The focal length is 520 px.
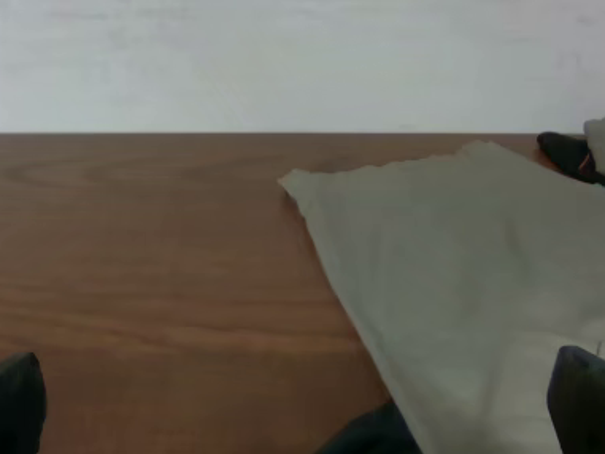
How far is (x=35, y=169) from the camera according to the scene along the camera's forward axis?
53.9 centimetres

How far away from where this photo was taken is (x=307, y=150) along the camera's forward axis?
56.5 cm

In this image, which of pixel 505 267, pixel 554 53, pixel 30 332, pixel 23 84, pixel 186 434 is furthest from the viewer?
pixel 23 84

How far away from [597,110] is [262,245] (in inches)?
16.20

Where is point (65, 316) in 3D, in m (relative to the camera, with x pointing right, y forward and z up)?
(-0.162, 0.351, -0.061)

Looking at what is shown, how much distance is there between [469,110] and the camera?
0.57 meters

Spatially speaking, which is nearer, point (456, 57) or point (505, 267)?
point (505, 267)

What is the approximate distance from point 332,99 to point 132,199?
24.5cm

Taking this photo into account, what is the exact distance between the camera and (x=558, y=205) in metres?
0.46

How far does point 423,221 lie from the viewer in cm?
44.3

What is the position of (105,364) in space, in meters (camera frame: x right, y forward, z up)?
(-0.121, 0.316, -0.084)

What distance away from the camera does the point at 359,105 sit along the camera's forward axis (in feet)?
1.89

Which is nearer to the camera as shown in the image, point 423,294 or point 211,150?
point 423,294

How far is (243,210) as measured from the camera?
0.46 m

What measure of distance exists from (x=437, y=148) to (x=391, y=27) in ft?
0.45

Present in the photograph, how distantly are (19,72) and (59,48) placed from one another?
0.06 meters

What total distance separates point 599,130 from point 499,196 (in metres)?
0.16

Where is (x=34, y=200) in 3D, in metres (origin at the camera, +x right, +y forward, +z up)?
(-0.255, 0.481, 0.025)

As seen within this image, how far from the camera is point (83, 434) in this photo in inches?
10.88

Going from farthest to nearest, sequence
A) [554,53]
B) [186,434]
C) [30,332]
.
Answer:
[554,53]
[30,332]
[186,434]

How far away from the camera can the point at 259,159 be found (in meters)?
0.55

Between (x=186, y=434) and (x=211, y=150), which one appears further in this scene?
(x=211, y=150)

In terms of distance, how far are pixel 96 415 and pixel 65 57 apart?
432 millimetres
